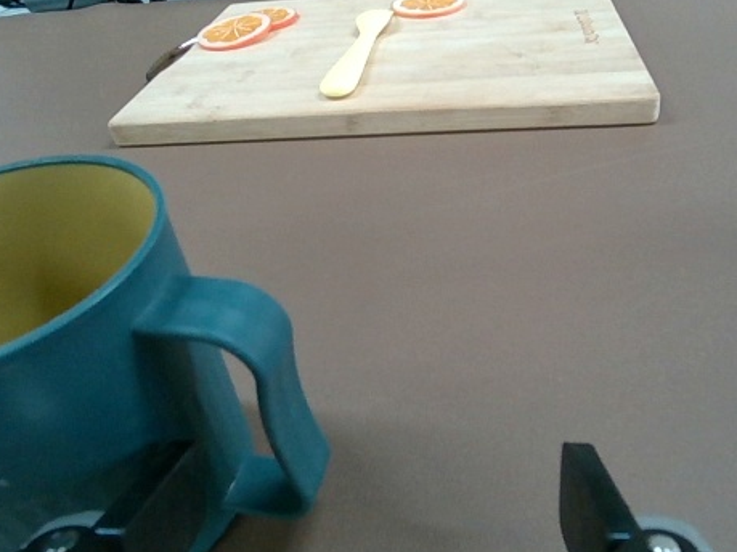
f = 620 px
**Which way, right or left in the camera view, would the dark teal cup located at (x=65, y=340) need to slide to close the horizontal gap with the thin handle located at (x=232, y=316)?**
right

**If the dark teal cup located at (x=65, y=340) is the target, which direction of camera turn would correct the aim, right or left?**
left

